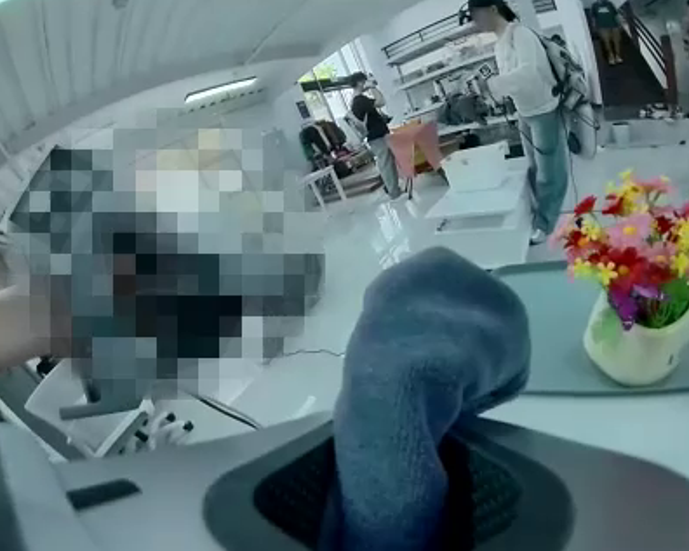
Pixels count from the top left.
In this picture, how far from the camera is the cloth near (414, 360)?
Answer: approximately 7.6 centimetres
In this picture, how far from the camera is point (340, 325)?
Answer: approximately 167.2 centimetres
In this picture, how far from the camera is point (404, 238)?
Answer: approximately 225.4 centimetres
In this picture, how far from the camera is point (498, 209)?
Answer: approximately 110.8 centimetres
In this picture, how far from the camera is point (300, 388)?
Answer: approximately 138.1 centimetres
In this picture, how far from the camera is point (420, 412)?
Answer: approximately 6.9 centimetres
